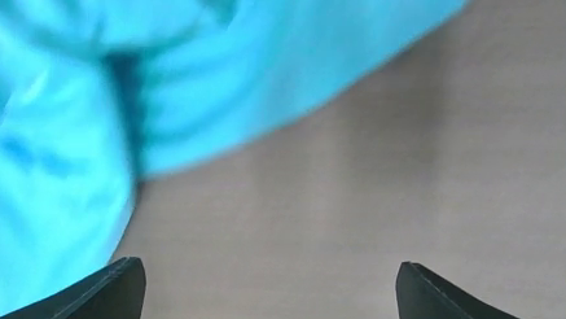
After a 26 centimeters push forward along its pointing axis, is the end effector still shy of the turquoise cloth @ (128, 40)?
No
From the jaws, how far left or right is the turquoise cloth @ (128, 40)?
Something like 5.9 centimeters left.
